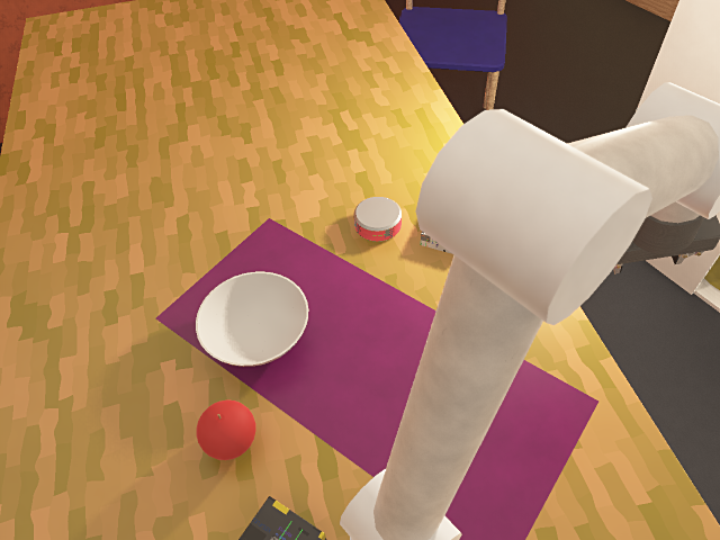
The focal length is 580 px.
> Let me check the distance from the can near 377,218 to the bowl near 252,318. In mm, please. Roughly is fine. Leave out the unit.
277
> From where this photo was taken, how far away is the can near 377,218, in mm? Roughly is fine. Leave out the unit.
1012
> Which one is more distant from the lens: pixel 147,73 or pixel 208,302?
pixel 147,73
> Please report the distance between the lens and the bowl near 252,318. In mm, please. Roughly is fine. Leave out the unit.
926
